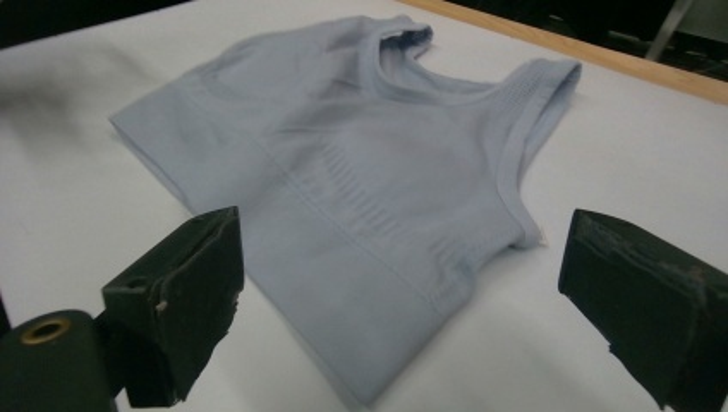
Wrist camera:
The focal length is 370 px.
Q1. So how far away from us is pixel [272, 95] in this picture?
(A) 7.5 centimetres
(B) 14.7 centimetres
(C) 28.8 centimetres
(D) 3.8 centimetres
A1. (C) 28.8 centimetres

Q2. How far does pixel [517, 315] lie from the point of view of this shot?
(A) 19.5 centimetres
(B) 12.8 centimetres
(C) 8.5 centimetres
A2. (A) 19.5 centimetres

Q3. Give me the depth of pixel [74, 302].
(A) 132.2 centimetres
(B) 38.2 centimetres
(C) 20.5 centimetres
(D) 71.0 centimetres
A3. (C) 20.5 centimetres

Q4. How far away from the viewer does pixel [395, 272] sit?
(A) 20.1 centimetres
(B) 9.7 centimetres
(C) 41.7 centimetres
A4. (A) 20.1 centimetres

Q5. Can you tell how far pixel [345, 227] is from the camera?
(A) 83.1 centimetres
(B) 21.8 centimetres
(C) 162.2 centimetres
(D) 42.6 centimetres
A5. (B) 21.8 centimetres

